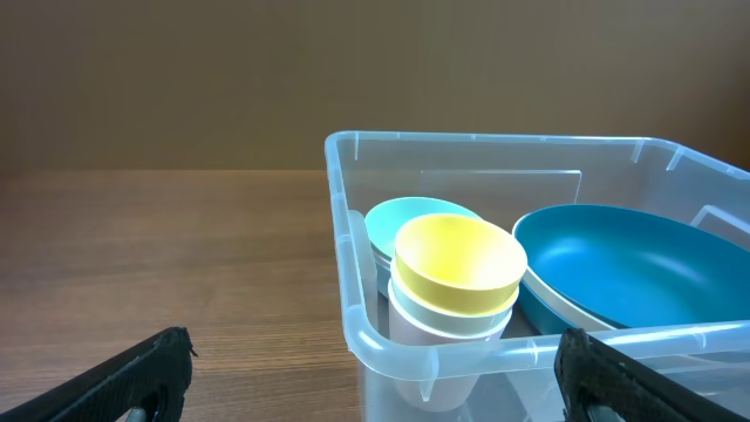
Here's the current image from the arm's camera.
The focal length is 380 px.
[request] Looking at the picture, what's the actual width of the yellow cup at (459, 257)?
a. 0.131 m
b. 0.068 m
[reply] b. 0.068 m
